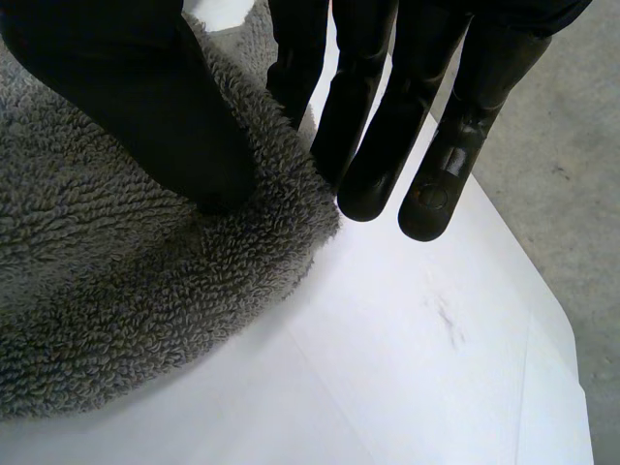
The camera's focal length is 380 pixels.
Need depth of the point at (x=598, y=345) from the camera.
626mm
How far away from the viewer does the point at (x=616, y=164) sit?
539mm
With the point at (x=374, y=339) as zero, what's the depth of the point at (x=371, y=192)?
-120mm
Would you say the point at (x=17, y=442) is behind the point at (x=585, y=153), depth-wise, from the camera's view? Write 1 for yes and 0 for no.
0
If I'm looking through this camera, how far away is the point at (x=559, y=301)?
634mm
